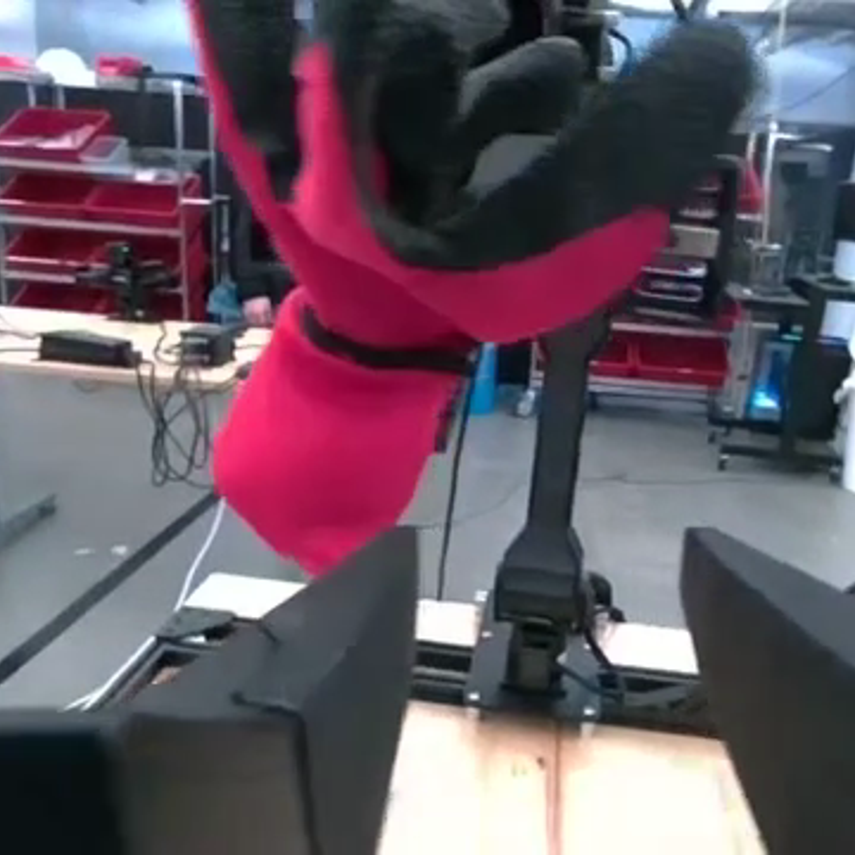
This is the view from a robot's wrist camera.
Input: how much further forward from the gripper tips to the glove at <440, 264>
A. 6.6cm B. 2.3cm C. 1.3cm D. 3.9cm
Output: A
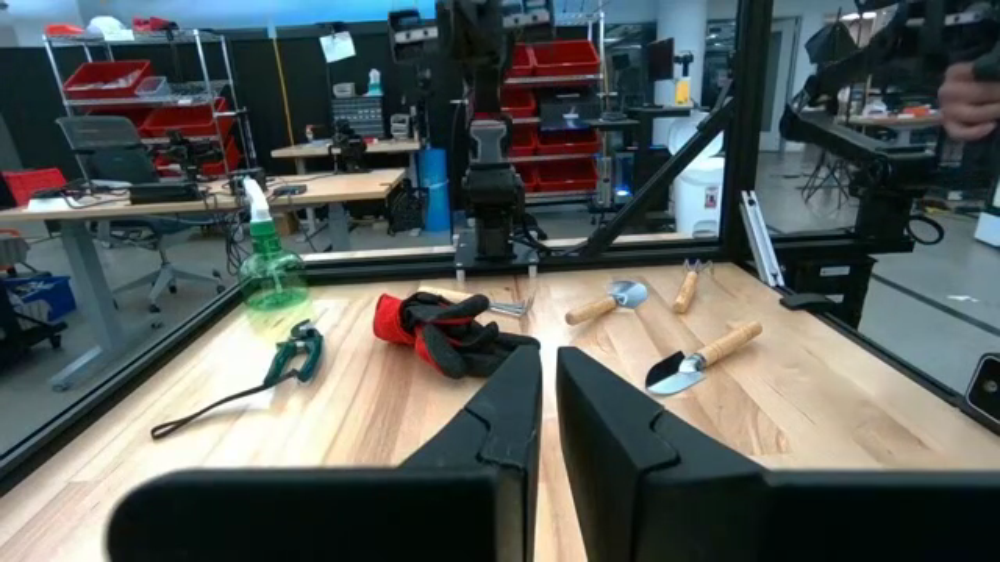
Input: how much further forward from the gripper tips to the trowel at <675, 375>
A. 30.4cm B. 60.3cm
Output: A
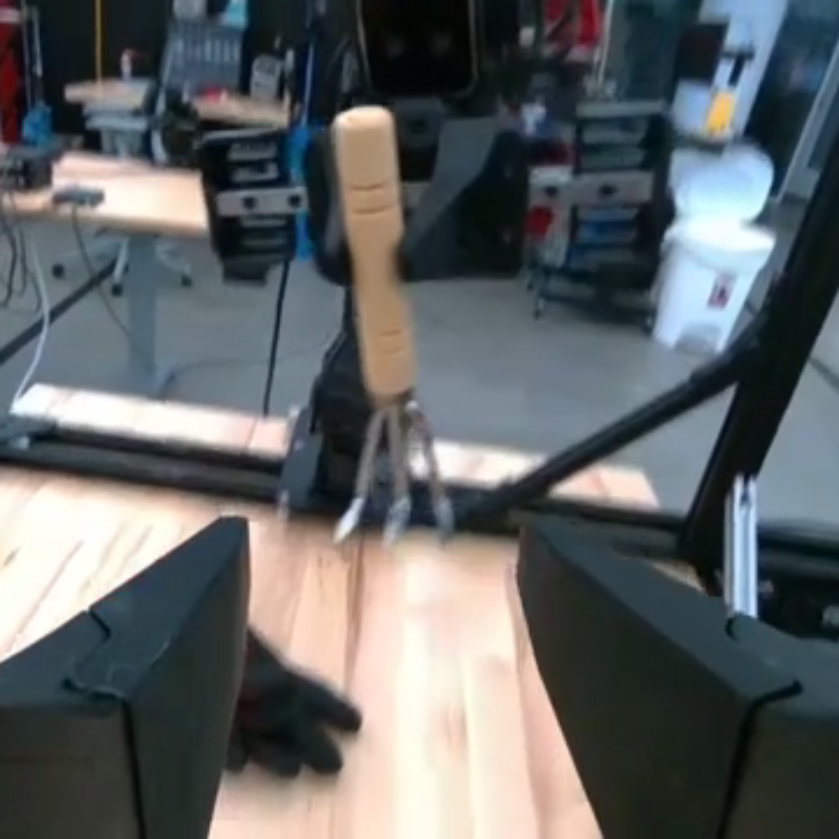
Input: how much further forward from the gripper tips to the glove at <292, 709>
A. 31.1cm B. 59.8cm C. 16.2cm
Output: A
